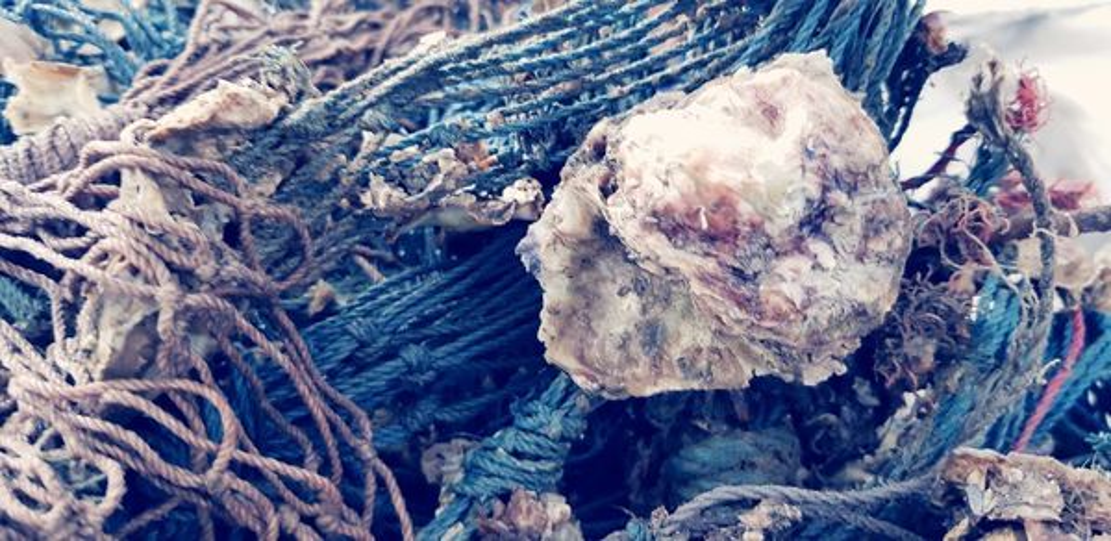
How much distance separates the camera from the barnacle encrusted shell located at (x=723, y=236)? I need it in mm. 344 mm
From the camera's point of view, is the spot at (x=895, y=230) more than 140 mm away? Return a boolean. true
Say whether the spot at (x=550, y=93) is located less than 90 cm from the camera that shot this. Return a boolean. true
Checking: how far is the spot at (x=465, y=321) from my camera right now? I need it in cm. 41.3 cm
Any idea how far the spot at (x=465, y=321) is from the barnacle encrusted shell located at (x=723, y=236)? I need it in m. 0.096 m
